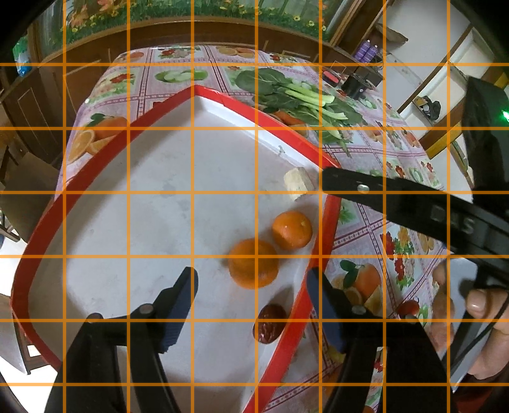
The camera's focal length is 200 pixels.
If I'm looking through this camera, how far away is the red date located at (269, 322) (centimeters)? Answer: around 12.2 centimetres
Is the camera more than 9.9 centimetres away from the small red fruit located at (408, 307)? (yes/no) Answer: yes
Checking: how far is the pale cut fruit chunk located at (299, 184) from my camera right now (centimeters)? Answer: around 17.3 centimetres
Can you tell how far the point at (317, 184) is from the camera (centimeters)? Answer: around 20.9 centimetres
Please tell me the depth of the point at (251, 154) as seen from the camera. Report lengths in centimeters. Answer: around 20.0 centimetres
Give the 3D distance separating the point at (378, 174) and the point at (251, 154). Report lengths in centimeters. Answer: around 22.0 centimetres
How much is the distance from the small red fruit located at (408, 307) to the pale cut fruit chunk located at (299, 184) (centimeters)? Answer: around 21.1 centimetres
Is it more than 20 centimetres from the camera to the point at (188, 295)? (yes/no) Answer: no
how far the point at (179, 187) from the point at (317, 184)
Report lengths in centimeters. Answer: around 14.6 centimetres
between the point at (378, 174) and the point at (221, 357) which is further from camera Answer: the point at (378, 174)
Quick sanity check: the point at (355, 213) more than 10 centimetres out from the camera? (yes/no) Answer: yes
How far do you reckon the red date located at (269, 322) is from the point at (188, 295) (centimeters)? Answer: around 6.1 centimetres
